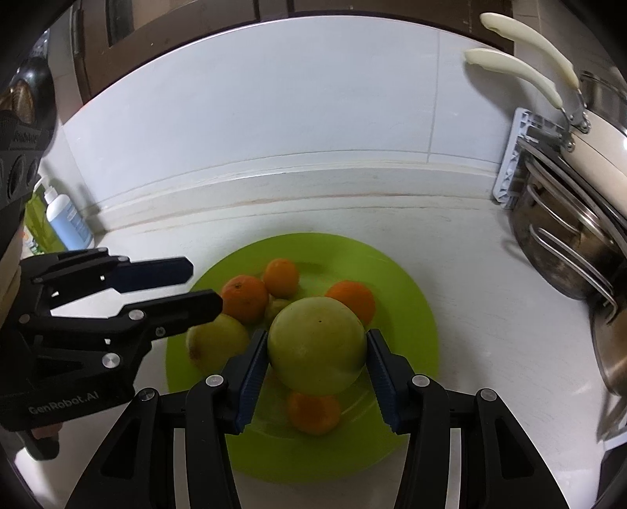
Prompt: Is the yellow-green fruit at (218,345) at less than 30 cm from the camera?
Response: Yes

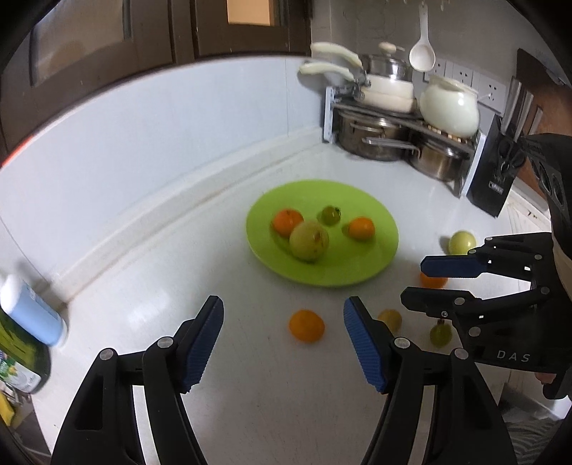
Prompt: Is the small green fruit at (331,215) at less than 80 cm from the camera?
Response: Yes

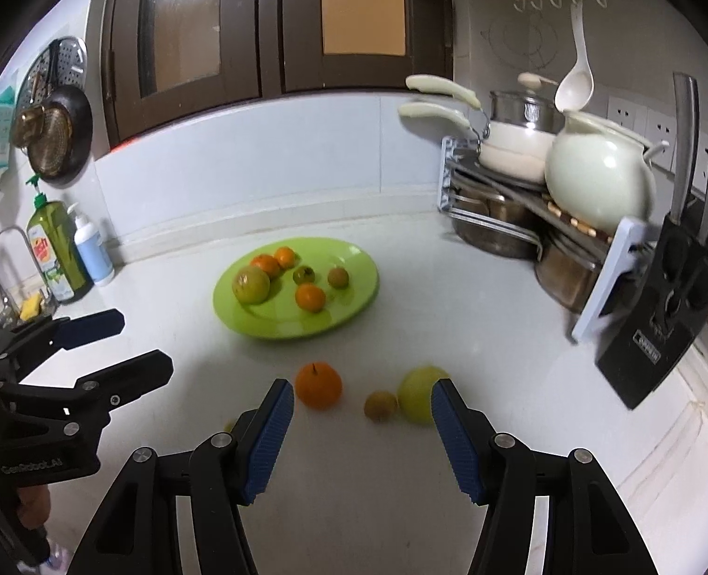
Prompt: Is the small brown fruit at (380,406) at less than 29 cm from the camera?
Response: Yes

